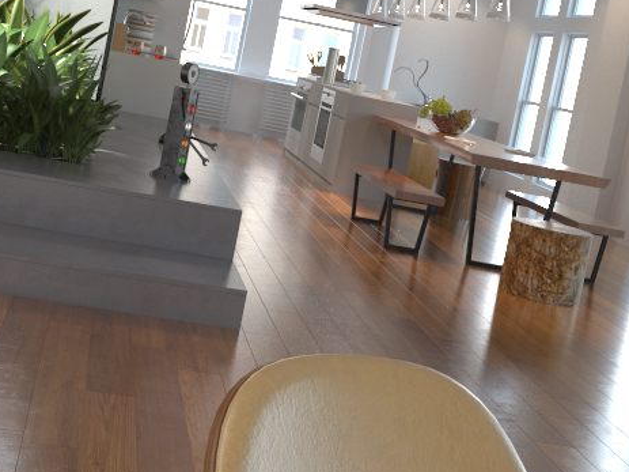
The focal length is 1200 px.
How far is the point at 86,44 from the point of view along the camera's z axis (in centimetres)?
981

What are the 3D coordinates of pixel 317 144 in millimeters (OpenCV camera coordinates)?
(25, -825, 10875)

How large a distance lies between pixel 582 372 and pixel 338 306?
43.5 inches

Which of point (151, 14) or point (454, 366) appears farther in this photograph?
point (151, 14)

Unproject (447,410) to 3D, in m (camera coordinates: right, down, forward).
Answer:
(0.16, 0.21, 1.50)

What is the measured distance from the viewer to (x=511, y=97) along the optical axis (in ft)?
45.3

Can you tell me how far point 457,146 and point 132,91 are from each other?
3.00 metres

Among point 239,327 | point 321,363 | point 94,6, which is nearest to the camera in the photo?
point 321,363

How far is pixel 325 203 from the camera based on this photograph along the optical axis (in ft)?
30.0

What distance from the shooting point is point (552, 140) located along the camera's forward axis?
12.6 m

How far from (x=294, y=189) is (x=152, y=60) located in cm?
151

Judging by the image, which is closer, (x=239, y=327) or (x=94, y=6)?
(x=239, y=327)

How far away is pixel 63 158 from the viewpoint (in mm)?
6001

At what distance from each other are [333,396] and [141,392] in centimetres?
232

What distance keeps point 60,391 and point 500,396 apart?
66.2 inches

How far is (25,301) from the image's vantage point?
175 inches

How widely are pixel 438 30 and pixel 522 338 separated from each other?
913cm

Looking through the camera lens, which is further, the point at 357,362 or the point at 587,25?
the point at 587,25

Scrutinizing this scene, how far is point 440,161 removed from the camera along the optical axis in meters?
9.92

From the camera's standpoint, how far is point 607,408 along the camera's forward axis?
4.57m

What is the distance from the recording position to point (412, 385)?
1.49 m

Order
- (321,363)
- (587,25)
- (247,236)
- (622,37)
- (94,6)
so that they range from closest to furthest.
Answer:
(321,363)
(247,236)
(94,6)
(622,37)
(587,25)

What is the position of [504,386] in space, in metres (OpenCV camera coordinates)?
(0.72, 0.57, 4.59)
